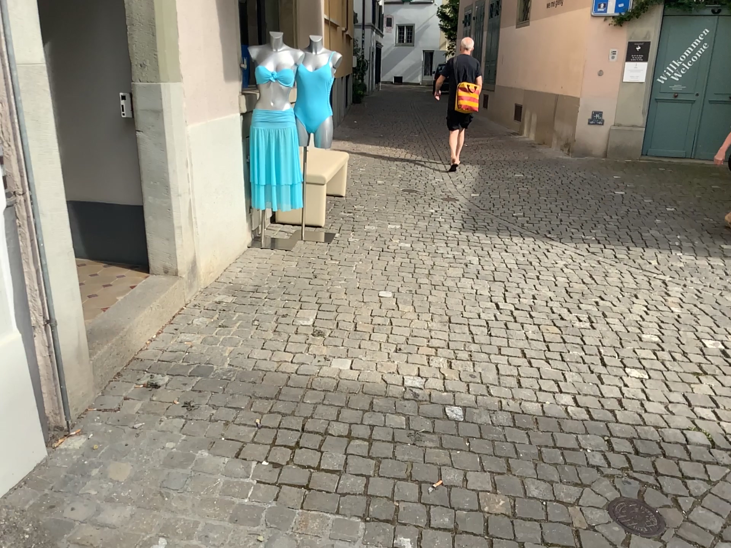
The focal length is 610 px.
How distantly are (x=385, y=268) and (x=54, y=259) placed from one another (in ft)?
8.55

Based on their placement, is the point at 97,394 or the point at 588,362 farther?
the point at 588,362

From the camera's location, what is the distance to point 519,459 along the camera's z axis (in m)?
2.39

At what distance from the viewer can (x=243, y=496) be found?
6.80ft

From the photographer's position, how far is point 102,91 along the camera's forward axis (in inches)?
136

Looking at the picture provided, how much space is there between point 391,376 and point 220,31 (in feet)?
8.16

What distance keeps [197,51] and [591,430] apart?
2.93 meters

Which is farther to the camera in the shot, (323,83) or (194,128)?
(323,83)

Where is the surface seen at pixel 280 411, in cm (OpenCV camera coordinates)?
(-34, 58, 258)

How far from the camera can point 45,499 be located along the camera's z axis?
6.52 ft

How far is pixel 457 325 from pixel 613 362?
866 mm

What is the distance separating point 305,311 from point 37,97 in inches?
75.2

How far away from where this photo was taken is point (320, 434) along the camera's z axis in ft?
8.04

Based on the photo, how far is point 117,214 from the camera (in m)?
3.68

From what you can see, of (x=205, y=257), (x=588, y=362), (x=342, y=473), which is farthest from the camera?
(x=205, y=257)

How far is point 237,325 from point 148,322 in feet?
1.56

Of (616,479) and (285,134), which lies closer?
(616,479)

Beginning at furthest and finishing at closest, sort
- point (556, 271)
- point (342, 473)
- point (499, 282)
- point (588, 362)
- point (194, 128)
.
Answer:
point (556, 271)
point (499, 282)
point (194, 128)
point (588, 362)
point (342, 473)

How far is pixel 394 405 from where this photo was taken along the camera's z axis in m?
2.69

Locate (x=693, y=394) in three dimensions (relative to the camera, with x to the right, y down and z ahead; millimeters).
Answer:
(1628, 582, 2955)

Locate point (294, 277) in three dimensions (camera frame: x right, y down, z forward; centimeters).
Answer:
(-45, 2, 415)

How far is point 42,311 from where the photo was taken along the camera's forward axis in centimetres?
217

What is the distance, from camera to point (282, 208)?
4.69 m
